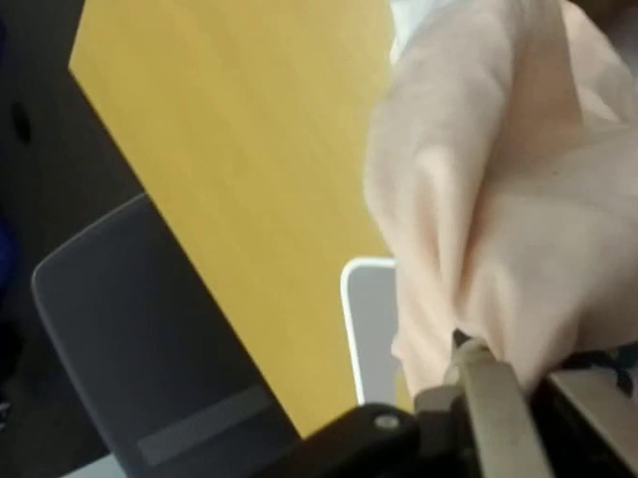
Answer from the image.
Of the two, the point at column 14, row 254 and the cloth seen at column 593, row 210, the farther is the point at column 14, row 254.
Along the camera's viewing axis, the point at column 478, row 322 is 5.9 in out.
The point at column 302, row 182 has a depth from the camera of 28.8 in.
